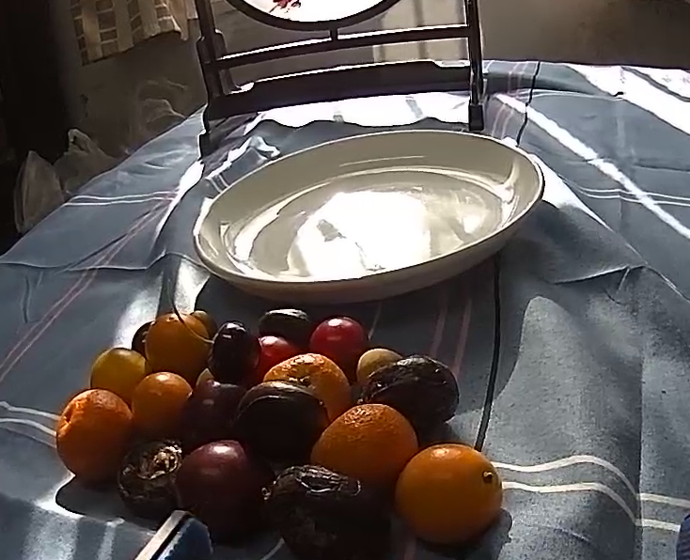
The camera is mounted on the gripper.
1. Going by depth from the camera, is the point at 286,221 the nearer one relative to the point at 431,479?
nope
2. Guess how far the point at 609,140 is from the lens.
Approximately 21.4 inches.
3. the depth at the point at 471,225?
Maybe 16.0 inches.
